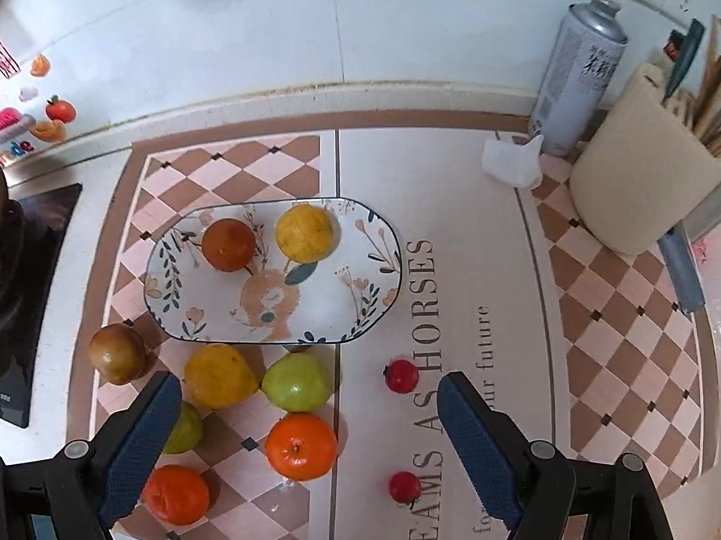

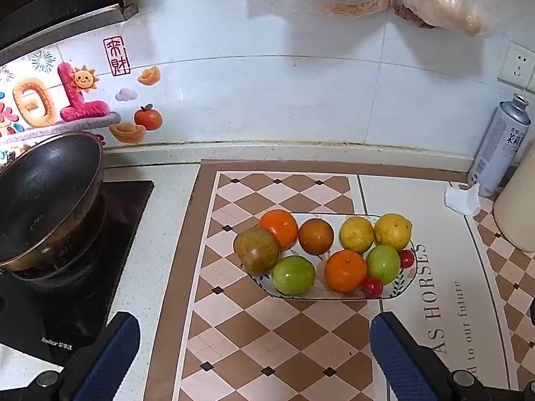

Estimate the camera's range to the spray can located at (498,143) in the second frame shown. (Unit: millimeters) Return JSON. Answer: {"result_mm": 454}
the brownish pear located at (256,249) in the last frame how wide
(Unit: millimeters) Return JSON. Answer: {"result_mm": 55}
